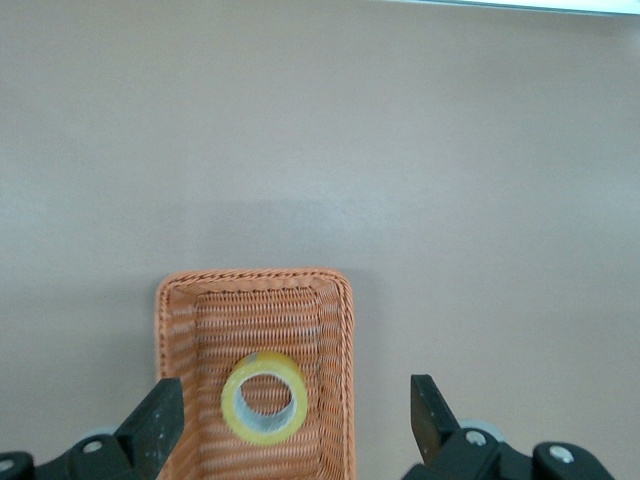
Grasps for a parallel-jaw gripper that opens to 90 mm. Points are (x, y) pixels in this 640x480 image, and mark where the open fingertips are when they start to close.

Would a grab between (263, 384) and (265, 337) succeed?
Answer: Yes

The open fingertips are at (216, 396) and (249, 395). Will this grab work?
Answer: Yes

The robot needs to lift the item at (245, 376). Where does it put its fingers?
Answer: [[216, 391], [248, 393]]

